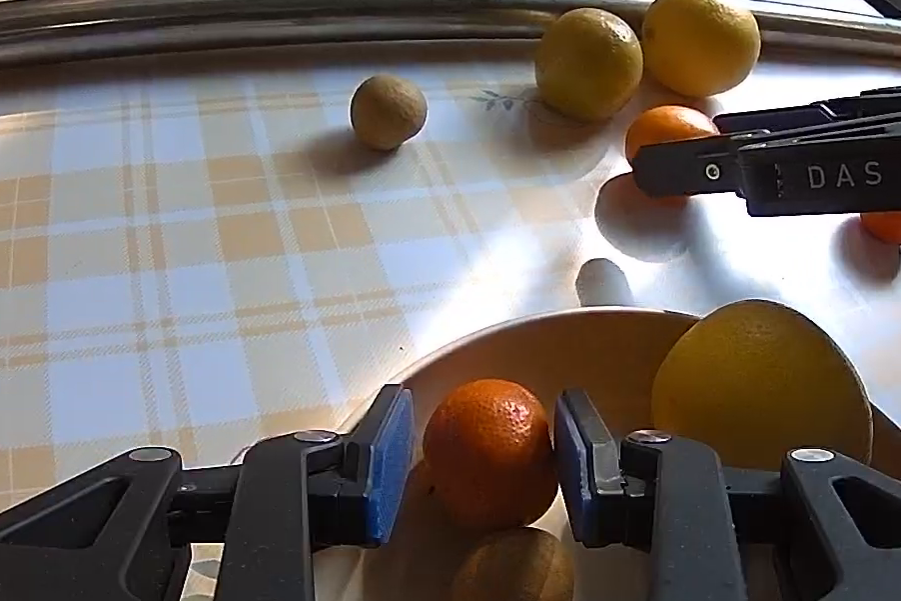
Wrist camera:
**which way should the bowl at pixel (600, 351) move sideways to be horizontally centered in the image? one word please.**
Left

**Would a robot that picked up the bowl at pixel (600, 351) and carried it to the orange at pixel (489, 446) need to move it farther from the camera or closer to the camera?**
Closer

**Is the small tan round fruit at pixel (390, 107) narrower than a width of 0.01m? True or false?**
False

